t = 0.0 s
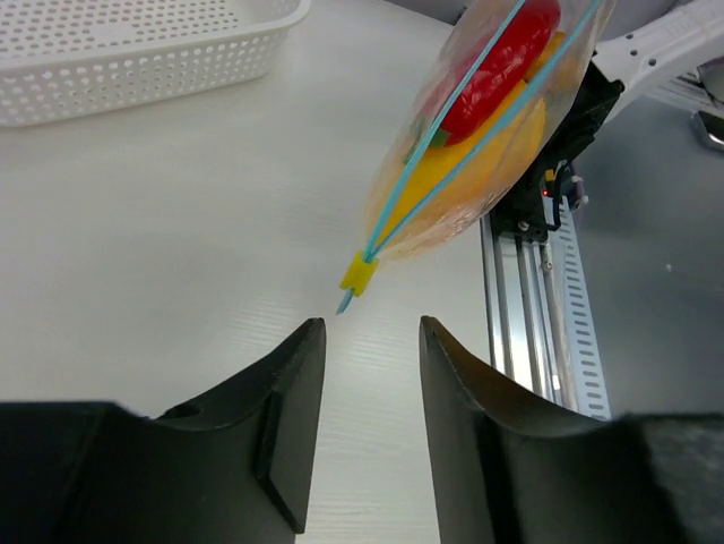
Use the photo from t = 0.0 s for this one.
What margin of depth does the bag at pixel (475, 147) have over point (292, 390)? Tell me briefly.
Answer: I'd say 10.8 cm.
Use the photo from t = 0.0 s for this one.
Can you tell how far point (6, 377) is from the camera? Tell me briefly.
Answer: Its depth is about 29.4 cm.
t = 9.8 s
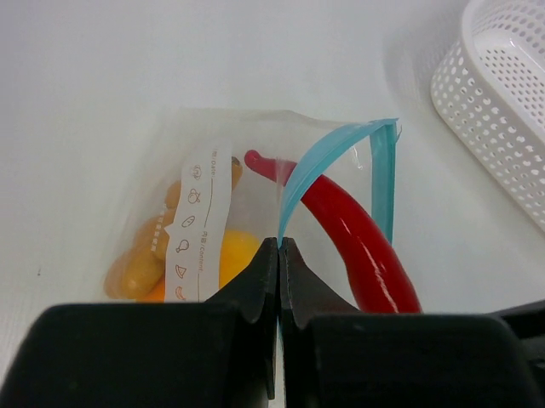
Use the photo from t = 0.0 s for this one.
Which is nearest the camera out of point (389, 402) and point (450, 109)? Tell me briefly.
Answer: Point (450, 109) is in front.
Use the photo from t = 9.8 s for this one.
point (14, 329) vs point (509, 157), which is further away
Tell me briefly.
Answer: I'd go with point (509, 157).
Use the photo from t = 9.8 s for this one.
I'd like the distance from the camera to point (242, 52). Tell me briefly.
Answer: It's about 34.4 cm away.
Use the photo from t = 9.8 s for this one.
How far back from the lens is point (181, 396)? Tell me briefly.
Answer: Maybe 2.9 cm.
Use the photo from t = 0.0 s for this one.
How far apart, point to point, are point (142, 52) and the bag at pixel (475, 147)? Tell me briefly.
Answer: About 29.2 cm apart.
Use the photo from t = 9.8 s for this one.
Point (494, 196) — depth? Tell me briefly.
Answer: 36.0 cm or so.
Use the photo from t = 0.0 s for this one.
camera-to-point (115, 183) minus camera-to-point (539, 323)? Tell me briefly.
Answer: I'd say -7.8 cm.
